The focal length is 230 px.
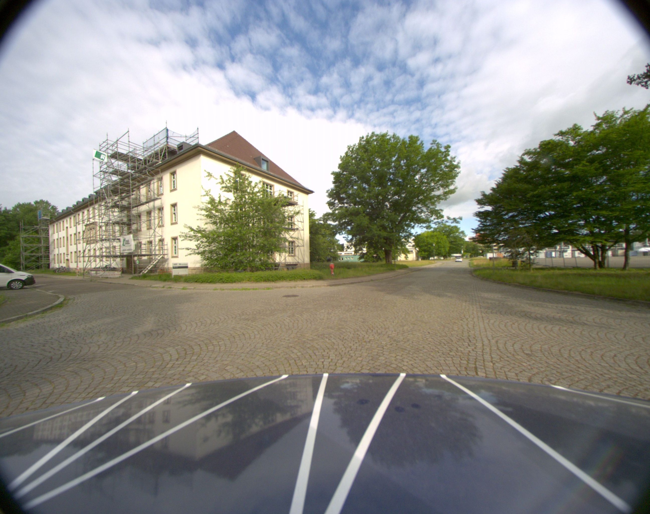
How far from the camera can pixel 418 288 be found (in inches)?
495

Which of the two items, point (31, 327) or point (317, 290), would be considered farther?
point (317, 290)

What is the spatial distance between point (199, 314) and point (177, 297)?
208 inches

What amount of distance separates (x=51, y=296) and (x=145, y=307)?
9998 mm

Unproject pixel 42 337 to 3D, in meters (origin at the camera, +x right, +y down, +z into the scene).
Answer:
(-6.81, 1.86, 5.47)

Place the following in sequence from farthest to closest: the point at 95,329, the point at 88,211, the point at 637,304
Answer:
the point at 88,211 > the point at 637,304 > the point at 95,329

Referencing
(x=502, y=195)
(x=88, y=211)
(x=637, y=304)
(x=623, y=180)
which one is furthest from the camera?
(x=88, y=211)

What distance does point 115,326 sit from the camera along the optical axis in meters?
6.14

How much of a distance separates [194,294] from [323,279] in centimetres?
828

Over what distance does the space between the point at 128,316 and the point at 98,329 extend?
142 cm

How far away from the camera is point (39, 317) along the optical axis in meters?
8.11

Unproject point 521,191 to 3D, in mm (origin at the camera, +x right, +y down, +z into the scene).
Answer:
(16041, -5601, 18738)

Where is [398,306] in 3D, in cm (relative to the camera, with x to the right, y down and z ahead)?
(252, 166, 802)

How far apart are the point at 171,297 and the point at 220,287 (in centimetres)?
360

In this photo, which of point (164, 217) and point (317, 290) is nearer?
point (317, 290)

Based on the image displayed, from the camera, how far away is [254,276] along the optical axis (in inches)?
648

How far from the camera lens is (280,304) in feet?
28.9

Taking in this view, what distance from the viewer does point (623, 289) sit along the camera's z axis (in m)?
9.27

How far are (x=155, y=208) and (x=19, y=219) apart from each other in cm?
8507

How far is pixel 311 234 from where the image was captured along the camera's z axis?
43.4 m

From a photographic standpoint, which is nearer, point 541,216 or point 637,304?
point 637,304

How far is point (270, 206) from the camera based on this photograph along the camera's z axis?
18.1m

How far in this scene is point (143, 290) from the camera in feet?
50.0
